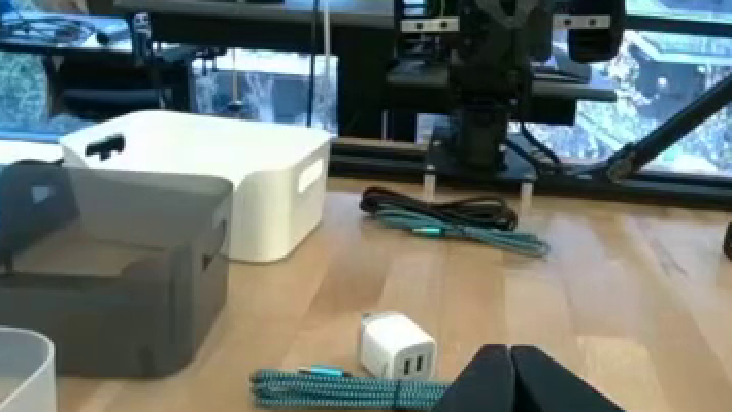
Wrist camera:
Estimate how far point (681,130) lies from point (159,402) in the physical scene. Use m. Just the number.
0.587
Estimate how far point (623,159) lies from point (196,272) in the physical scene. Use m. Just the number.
0.508
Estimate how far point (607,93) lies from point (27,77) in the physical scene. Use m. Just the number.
3.440
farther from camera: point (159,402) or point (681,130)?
point (681,130)
